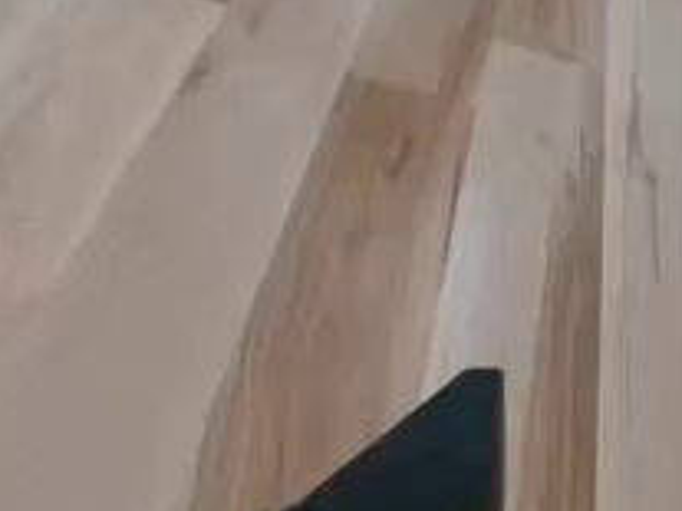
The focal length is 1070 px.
measured depth of the spot at pixel <601, 357>: 27.5 cm.
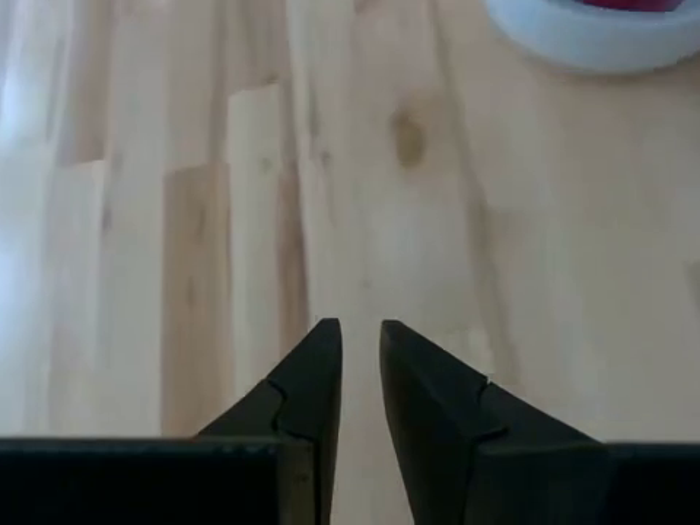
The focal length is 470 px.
measured depth of the spot at pixel <586, 363>: 22.8 cm.
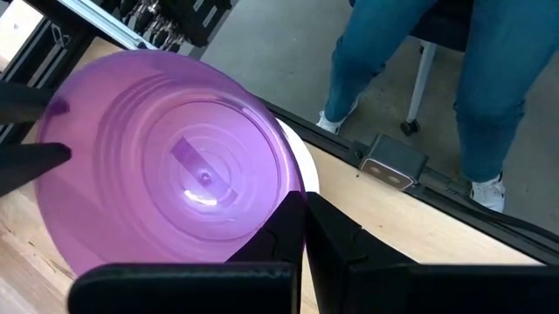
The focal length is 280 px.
measured depth of the spot at pixel <283, 55>: 119.6 cm.
